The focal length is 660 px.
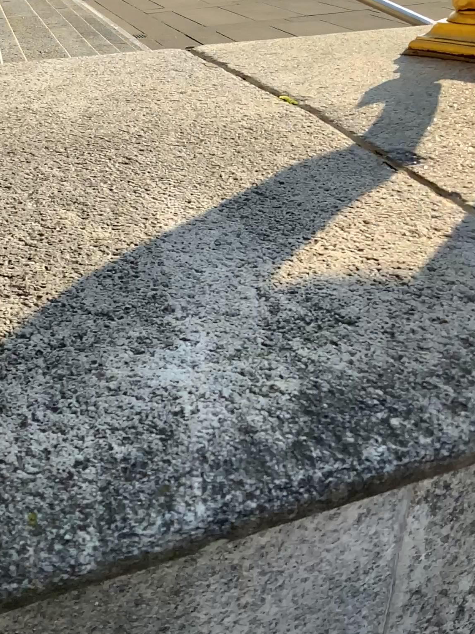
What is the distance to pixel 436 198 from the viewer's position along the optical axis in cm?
78

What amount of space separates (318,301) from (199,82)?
31.7 inches

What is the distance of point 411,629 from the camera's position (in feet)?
2.75

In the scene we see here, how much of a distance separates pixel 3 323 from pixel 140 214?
0.75 ft

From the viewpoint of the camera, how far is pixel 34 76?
1.35 m

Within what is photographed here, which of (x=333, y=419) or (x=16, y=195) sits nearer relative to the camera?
(x=333, y=419)

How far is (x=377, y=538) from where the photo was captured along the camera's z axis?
2.32 feet

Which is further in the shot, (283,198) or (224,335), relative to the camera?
(283,198)

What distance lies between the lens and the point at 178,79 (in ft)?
4.23

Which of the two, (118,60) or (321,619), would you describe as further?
(118,60)

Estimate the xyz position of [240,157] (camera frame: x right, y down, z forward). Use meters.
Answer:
(0.00, -0.22, 0.88)

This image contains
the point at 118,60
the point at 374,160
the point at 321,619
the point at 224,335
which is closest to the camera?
the point at 224,335

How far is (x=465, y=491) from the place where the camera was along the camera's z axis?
0.72m

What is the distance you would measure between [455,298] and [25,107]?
0.85m

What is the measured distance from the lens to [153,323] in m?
0.58

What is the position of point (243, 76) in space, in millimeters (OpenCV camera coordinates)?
(13, -488, 1319)

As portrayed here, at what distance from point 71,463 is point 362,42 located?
4.86ft

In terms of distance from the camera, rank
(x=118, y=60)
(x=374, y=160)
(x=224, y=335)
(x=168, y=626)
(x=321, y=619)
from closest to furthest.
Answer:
1. (x=224, y=335)
2. (x=168, y=626)
3. (x=321, y=619)
4. (x=374, y=160)
5. (x=118, y=60)

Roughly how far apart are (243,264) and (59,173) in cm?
33

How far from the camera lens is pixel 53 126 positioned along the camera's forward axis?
102cm

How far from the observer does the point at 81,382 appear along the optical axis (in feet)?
1.68

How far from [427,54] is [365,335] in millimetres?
1108

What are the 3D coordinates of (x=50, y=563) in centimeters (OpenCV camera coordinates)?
(-11, 14, 39)
